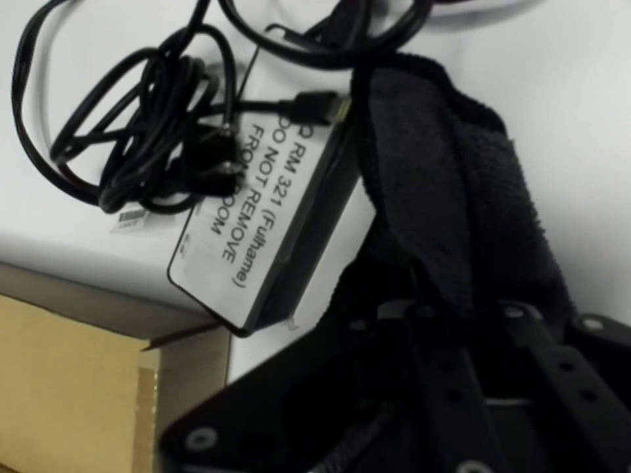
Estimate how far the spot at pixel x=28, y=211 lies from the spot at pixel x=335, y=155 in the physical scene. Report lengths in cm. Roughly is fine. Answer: Measured point to point, the spot at pixel x=335, y=155 and the spot at pixel x=28, y=211 are 20 cm apart.
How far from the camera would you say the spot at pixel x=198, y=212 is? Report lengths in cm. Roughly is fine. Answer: Seen from the camera, the spot at pixel x=198, y=212 lies at a depth of 19 cm.
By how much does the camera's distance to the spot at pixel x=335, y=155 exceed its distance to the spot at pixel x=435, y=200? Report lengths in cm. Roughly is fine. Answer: Along the optical axis, the spot at pixel x=335, y=155 is offset behind the spot at pixel x=435, y=200 by 4 cm.
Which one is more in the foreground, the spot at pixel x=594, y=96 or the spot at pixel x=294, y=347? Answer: Between the spot at pixel x=594, y=96 and the spot at pixel x=294, y=347, the one closer to the camera is the spot at pixel x=294, y=347.
